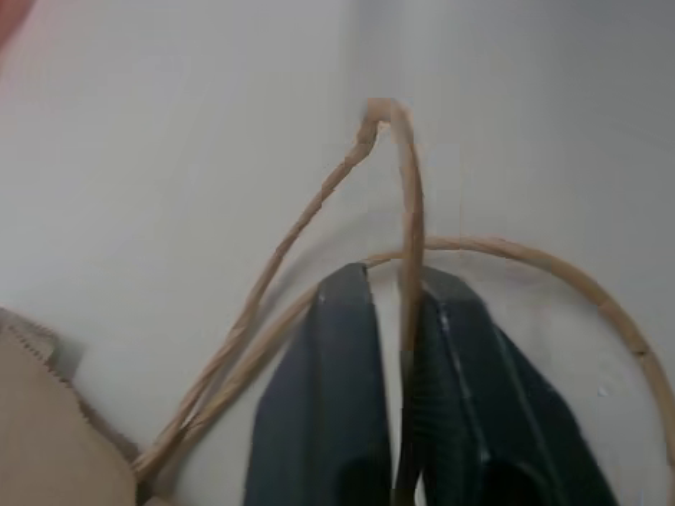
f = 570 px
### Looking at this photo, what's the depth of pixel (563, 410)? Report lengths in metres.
0.065m

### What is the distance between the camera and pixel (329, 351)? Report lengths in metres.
0.065m

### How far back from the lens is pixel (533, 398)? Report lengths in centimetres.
6.5cm

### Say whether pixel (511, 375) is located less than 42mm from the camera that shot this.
No

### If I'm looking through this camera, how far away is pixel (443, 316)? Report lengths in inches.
2.9in

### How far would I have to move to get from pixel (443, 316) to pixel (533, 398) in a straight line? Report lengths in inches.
0.6in

